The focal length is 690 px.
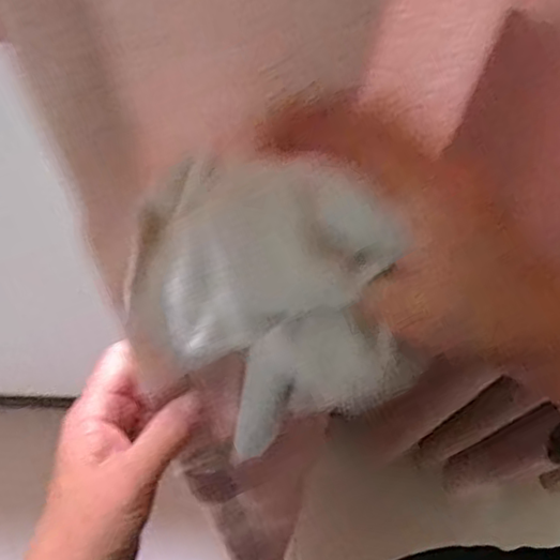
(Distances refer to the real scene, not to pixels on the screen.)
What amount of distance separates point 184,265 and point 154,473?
0.425 feet

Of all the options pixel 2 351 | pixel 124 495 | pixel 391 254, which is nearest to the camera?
pixel 391 254

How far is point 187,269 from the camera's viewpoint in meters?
0.260

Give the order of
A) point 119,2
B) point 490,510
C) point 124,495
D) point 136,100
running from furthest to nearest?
point 490,510 > point 124,495 > point 136,100 > point 119,2

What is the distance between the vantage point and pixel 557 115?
1.429 ft

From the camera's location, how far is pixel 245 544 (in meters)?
0.645

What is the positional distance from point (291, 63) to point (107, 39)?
3.40 inches

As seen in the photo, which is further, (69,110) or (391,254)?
(391,254)

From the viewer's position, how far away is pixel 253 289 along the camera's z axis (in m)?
0.258

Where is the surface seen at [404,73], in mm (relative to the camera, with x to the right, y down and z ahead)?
(53, -88, 300)

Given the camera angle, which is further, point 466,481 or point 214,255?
point 466,481

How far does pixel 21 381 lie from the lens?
53.81 inches

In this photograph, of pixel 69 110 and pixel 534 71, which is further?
pixel 534 71

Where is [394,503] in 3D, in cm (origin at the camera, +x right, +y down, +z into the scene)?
(22.1, 43.1, 132.7)

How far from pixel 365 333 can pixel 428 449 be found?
1035mm

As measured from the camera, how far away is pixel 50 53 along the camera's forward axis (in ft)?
0.699

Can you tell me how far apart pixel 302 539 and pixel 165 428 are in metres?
1.023

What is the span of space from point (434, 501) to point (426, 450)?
103 mm

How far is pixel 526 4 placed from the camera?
0.402m

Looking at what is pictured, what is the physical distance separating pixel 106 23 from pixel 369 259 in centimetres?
12.9

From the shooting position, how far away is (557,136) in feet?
1.459

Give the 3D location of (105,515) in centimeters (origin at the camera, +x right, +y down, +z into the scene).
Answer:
(-8.2, 11.0, 32.2)

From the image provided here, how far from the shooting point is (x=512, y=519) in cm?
122.7
